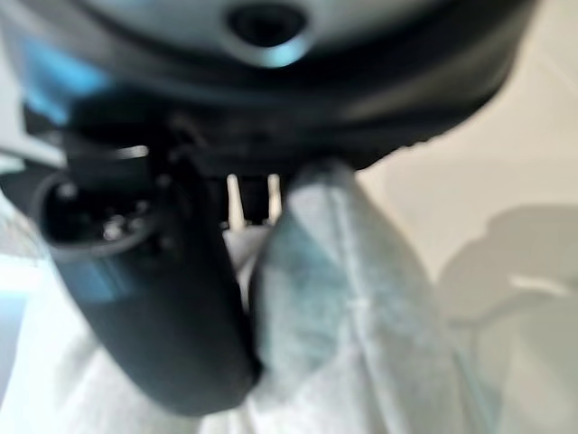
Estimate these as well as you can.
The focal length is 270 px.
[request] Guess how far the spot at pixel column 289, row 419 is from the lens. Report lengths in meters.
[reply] 0.092
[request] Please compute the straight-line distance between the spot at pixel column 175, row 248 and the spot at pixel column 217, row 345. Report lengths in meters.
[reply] 0.034
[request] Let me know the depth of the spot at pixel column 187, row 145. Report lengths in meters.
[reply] 0.065
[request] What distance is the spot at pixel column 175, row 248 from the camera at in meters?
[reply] 0.062
